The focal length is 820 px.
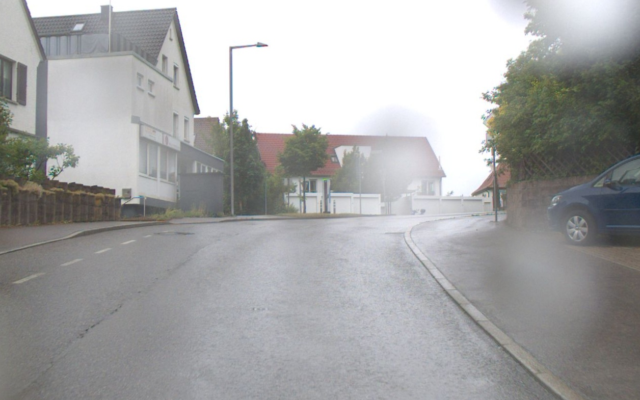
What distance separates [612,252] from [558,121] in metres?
5.48

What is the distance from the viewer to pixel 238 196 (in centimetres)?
6393

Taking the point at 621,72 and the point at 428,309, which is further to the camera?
the point at 621,72

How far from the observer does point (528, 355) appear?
22.4 feet

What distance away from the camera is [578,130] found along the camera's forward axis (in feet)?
56.9

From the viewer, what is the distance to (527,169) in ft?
62.0

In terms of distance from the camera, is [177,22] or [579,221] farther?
[177,22]

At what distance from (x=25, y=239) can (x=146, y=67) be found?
22.2 meters

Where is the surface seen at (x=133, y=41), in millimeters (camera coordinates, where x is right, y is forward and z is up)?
(-10082, 43754, 8173)

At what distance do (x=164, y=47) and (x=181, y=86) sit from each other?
10.8 feet

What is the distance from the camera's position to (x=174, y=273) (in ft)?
37.9

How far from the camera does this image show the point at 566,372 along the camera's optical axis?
609 cm

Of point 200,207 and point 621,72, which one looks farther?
point 200,207

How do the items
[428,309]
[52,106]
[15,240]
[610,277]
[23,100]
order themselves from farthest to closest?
[52,106]
[23,100]
[15,240]
[610,277]
[428,309]

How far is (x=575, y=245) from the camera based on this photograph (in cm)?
1466

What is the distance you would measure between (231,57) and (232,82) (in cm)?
122

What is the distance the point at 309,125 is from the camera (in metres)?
44.1

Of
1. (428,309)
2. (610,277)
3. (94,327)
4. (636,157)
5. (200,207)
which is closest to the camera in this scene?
(94,327)

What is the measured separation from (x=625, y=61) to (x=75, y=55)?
26.5 metres

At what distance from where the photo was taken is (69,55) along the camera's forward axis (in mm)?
36066

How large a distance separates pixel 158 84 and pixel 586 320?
3302cm

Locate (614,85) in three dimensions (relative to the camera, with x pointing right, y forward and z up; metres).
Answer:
(5.44, 15.36, 2.02)

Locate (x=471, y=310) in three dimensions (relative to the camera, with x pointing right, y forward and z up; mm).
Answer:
(1621, 8922, -1120)
